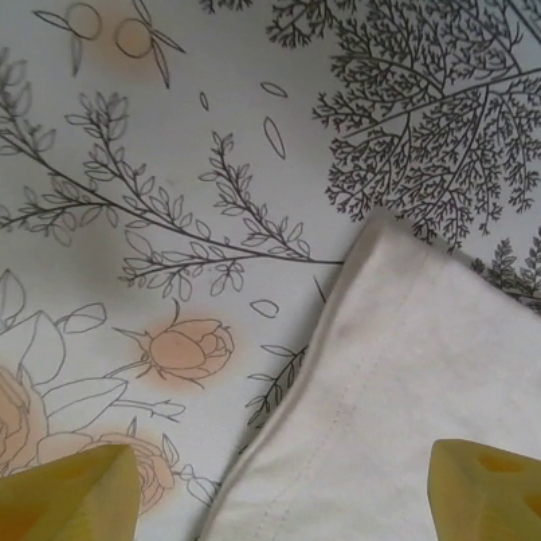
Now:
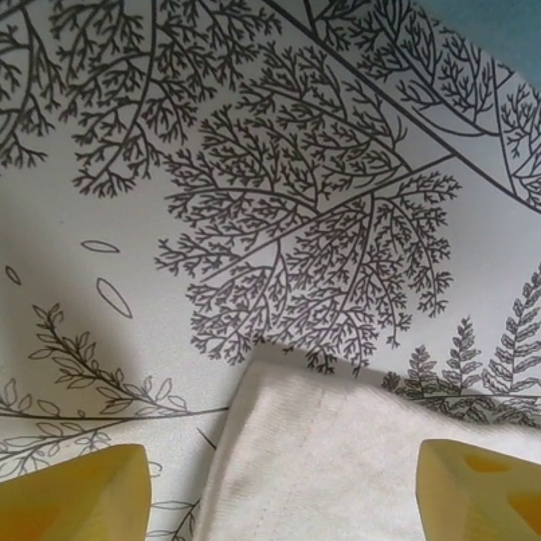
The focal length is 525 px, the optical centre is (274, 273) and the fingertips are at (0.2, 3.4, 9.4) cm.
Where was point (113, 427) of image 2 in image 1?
[248, 260]
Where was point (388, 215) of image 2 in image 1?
[497, 109]
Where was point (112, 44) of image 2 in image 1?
out of view
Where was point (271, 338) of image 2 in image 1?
[388, 203]
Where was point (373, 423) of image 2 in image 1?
[459, 302]
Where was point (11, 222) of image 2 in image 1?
[213, 54]
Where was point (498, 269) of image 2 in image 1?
out of view
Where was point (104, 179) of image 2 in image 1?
[288, 31]
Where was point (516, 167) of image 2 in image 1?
out of view
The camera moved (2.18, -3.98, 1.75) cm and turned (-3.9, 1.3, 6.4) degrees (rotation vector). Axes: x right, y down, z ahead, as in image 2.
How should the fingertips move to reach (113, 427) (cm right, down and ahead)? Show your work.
In image 1: (248, 260)
Lens distortion: small
With the camera's turn undone = (248, 260) rotated by (3.9, -1.3, -6.4) degrees = (233, 228)
Parallax in y = 228 - 427 = -199 px
Pixels from centre = 228 - 273 = -45 px
Depth = (focal length × move down - pixels from centre × move ahead) / parallax = (525 × (-3.98) - (-45) × 1.75) / (-199) = (-2089.5 - (-78.75)) / (-199) = -2010.75 / (-199) = 10.1 cm
Right of the camera = (x - centre x) × depth / focal length = (113 - 274) × 10.1 / 525 = -3.1 cm
Down from the camera = (y - centre y) × depth / focal length = (427 - 273) × 10.1 / 525 = 3.0 cm
From the fingertips = (right, down, depth) - fingertips = (-3.1, 3.0, 10.1) - (0.2, 3.4, 9.4) = (-3.3, -0.4, 0.7) cm
Between the fingers? maybe
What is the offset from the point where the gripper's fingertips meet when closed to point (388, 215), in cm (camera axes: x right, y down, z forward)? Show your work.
In image 1: (497, 109)
Lens distortion: small
With the camera's turn undone = (497, 109) rotated by (3.9, -1.3, -6.4) degrees = (467, 47)
Parallax in y = 47 - 215 = -168 px
Pixels from centre = 47 - 273 = -226 px
Depth = (focal length × move down - pixels from centre × move ahead) / parallax = (525 × (-3.98) - (-226) × 1.75) / (-168) = (-2089.5 - (-395.5)) / (-168) = -1694 / (-168) = 10.1 cm
Right of the camera = (x - centre x) × depth / focal length = (388 - 274) × 10.1 / 525 = 2.2 cm
Down from the camera = (y - centre y) × depth / focal length = (215 - 273) × 10.1 / 525 = -1.1 cm
From the fingertips = (right, down, depth) - fingertips = (2.2, -1.1, 10.1) - (0.2, 3.4, 9.4) = (2.0, -4.5, 0.7) cm
Between the fingers? no
